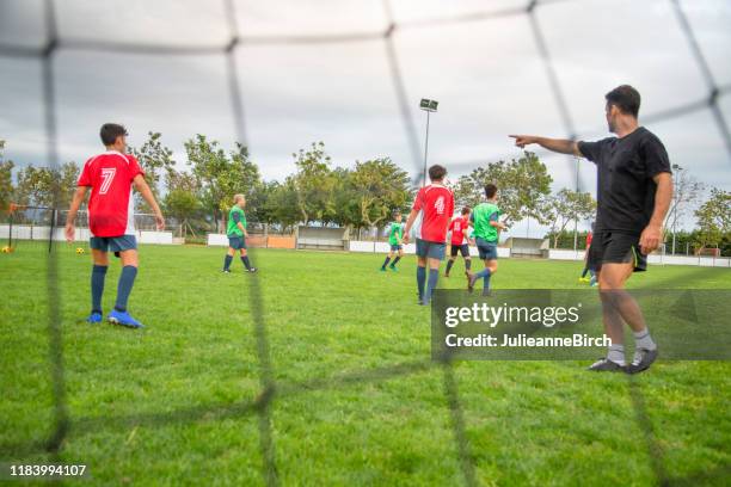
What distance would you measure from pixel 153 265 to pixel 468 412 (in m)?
9.86

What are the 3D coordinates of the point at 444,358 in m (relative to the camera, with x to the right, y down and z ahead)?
(0.53, 0.77, 3.35)

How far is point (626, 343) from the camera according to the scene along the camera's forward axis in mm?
4180

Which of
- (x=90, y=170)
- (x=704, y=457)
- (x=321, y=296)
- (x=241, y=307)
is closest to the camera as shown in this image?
(x=704, y=457)

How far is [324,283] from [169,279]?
244cm

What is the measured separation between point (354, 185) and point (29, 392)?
64.9 feet

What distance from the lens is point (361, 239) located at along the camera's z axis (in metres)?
36.6

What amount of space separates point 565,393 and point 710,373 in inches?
51.3

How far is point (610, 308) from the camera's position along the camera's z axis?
10.2 feet

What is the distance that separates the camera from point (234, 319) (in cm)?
460

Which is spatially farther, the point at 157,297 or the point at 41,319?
the point at 157,297

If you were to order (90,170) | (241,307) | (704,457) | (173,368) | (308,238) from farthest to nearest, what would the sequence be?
(308,238), (241,307), (90,170), (173,368), (704,457)

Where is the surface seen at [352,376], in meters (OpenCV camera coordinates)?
(-0.07, 0.76, 2.87)

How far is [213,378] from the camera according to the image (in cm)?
272

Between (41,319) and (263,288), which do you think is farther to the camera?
(263,288)

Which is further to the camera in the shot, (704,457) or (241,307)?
(241,307)

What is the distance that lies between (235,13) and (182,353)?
2192 mm

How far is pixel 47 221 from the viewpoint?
23812 millimetres

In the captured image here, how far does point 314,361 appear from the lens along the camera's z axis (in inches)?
125

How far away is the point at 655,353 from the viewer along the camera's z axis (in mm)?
3051

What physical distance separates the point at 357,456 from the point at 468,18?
10.4 feet

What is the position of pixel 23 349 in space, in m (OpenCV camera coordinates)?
(-2.15, 0.66, 3.15)

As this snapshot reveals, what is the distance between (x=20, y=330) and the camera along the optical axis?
12.1 ft
